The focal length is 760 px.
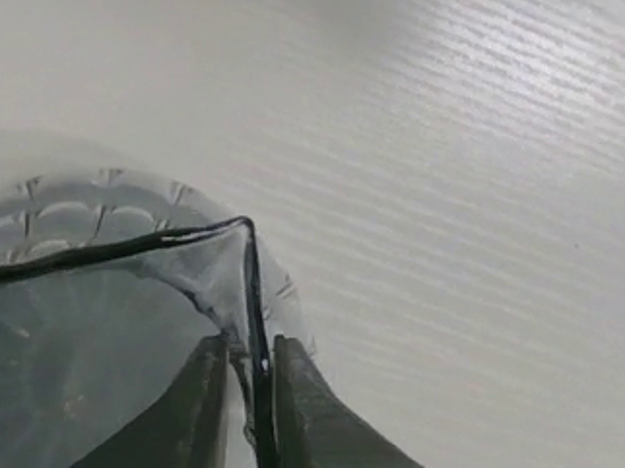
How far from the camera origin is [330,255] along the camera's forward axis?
209 mm

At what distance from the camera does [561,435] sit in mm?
224

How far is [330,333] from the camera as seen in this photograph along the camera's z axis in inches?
8.32

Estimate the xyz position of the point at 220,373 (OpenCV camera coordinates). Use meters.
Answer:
(-0.015, 0.023, 0.123)

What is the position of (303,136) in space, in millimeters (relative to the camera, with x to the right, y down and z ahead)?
(-3, -26, 205)

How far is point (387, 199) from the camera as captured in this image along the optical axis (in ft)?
0.688

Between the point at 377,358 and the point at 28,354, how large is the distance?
9.6 cm

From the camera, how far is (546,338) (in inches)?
8.65

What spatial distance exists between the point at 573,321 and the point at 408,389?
0.051 meters

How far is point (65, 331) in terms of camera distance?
0.200 meters

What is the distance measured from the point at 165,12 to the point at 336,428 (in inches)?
5.37

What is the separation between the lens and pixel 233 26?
0.200 meters

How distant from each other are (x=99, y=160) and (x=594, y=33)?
0.138 m

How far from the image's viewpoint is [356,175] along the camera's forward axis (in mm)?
208
